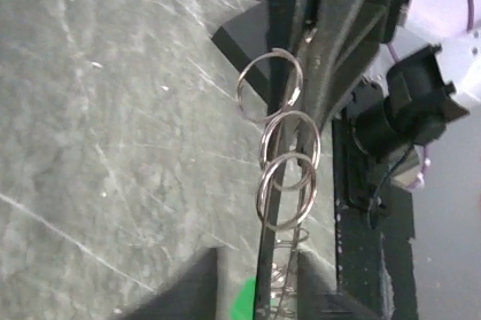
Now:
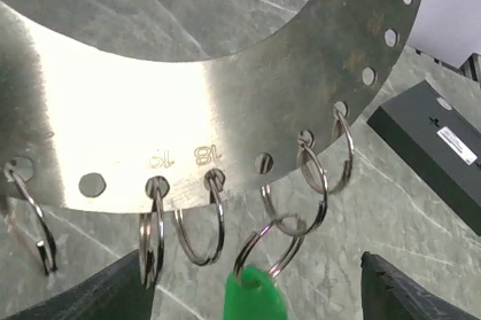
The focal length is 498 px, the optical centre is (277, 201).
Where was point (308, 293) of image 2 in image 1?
[144, 199]
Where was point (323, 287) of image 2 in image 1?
[158, 193]
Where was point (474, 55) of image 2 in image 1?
out of view
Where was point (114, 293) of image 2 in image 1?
on the gripper
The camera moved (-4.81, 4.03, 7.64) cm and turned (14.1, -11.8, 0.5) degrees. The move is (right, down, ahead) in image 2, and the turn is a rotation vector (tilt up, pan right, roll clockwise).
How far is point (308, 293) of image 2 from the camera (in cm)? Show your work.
Match in image 1: (144, 199)
Lens distortion: small
Corrected for the turn = (144, 199) rotated by (-14.1, 11.8, -0.5) degrees = (248, 323)
Disparity in x = 248 - 308 = -60 px
Pixels from centre = 248 - 277 = -29 px
Depth = (focal length · move right - pixels from centre · move ahead) / disparity = (498 · (-4.81) - (-29) · 7.64) / (-60) = (-2395.38 - (-221.56)) / (-60) = -2173.82 / (-60) = 36.2 cm
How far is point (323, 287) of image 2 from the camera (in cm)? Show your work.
Match in image 1: (158, 193)
Lens distortion: small
Corrected for the turn = (158, 193) rotated by (-14.1, 11.8, -0.5) degrees = (262, 317)
Disparity in x = 262 - 323 = -61 px
Pixels from centre = 262 - 277 = -15 px
Depth = (focal length · move right - pixels from centre · move ahead) / disparity = (498 · (-4.81) - (-15) · 7.64) / (-61) = (-2395.38 - (-114.6)) / (-61) = -2280.78 / (-61) = 37.4 cm
